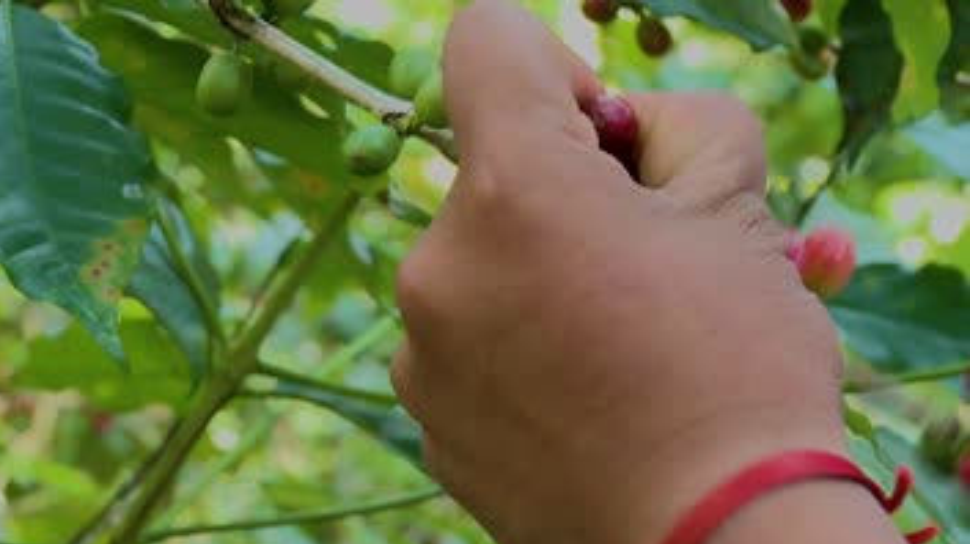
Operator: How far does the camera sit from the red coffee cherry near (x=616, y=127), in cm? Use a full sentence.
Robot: From where the picture was taken, the red coffee cherry near (x=616, y=127) is about 63.9 centimetres away.
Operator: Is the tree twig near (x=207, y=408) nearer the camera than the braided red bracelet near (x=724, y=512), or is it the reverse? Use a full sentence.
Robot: Checking the tree twig near (x=207, y=408) against the braided red bracelet near (x=724, y=512), the one with less depth is the braided red bracelet.
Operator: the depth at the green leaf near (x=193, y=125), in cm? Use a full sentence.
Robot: Along the camera's viewing axis, the green leaf near (x=193, y=125) is 77.7 centimetres out.
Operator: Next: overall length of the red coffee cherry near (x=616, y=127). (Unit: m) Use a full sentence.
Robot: Measured end to end, the red coffee cherry near (x=616, y=127) is approximately 0.017 metres.
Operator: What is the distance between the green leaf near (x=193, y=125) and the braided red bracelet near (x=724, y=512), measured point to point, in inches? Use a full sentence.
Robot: The green leaf near (x=193, y=125) and the braided red bracelet near (x=724, y=512) are 9.6 inches apart.
